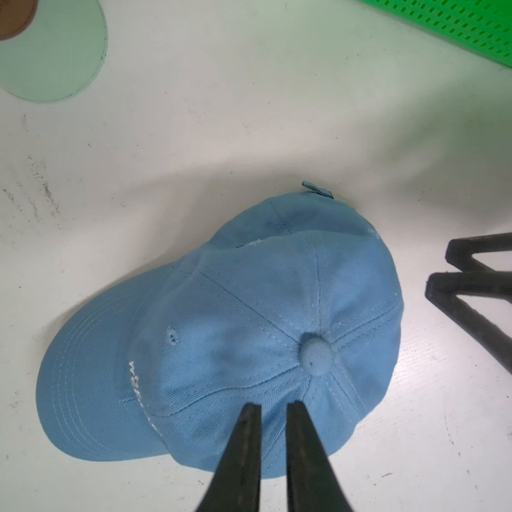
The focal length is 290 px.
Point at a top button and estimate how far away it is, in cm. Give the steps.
Pixel: (317, 357)
Edges: (301, 343), (330, 367)
Span in pixels = √((330 - 301)² + (367 - 343)²) = 38 px
True span ≈ 1.7 cm
Distance from the camera = focal length · true span / span in pixels = 290 · 1.7 / 38 = 13.0 cm
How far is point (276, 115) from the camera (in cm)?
25.0
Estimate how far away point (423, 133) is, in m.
0.257
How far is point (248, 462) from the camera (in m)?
0.070
